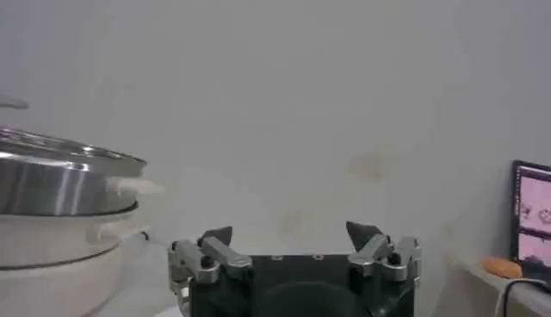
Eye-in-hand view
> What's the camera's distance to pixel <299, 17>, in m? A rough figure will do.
Approx. 0.73 meters
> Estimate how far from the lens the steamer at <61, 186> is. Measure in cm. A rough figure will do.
Approx. 31 centimeters
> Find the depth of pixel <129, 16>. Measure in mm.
Approx. 792 millimeters
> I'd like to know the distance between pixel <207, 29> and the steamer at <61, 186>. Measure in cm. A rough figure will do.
Approx. 60 centimeters
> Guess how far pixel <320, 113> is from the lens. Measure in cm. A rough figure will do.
Approx. 71 centimeters
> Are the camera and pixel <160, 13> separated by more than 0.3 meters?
Yes
